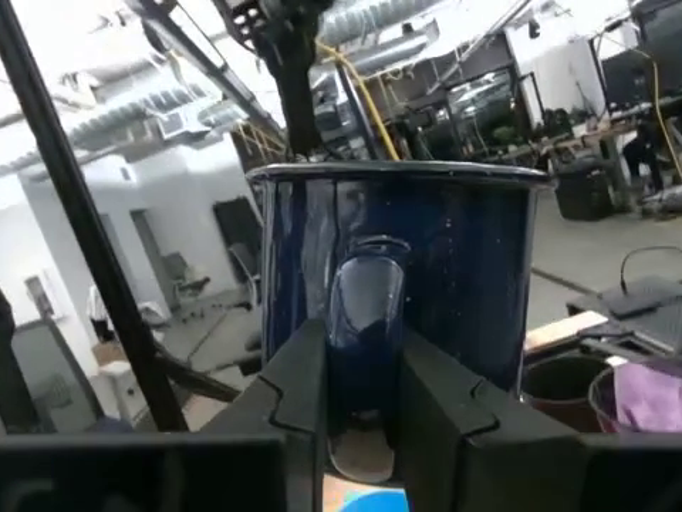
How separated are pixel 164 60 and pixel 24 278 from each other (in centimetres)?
250.3

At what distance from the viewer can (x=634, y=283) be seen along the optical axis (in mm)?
1367

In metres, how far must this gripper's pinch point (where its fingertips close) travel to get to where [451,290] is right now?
0.023

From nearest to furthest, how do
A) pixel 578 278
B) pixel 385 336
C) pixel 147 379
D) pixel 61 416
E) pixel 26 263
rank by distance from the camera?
pixel 385 336, pixel 147 379, pixel 61 416, pixel 578 278, pixel 26 263

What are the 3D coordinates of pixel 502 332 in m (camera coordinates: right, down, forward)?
(0.039, 0.019, 0.115)

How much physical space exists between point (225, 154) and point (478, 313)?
17.850 feet

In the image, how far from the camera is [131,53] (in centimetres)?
393.5

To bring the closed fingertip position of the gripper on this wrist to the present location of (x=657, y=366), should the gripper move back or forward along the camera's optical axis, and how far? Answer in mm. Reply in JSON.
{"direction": "forward", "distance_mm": 223}

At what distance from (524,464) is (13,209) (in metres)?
5.410

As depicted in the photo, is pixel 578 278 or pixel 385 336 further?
pixel 578 278

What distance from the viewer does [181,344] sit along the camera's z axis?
5.159 meters

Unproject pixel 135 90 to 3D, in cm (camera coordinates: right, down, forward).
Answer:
(-194.4, -156.7, 428.4)

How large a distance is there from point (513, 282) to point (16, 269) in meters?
5.307

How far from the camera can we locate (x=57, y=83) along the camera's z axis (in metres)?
3.874

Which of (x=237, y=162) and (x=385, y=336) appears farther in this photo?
(x=237, y=162)

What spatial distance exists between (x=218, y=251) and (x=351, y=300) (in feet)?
17.407

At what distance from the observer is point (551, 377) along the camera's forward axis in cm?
42.5

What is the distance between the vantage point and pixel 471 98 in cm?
528.4

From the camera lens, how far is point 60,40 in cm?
342.2

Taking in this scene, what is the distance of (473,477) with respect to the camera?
63mm

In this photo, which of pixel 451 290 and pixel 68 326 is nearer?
pixel 451 290

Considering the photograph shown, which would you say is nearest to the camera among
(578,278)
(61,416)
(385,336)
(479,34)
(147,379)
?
(385,336)

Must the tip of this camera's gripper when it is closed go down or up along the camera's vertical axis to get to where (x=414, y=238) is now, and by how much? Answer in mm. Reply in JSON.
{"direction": "up", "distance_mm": 23}

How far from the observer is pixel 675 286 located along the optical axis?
125.0 cm

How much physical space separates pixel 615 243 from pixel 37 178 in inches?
210.49

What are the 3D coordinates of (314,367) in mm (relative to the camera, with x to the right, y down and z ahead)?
(-5, 19, 80)

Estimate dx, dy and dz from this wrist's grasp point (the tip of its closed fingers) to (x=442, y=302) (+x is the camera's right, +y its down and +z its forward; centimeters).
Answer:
(1.8, -0.8, 0.0)
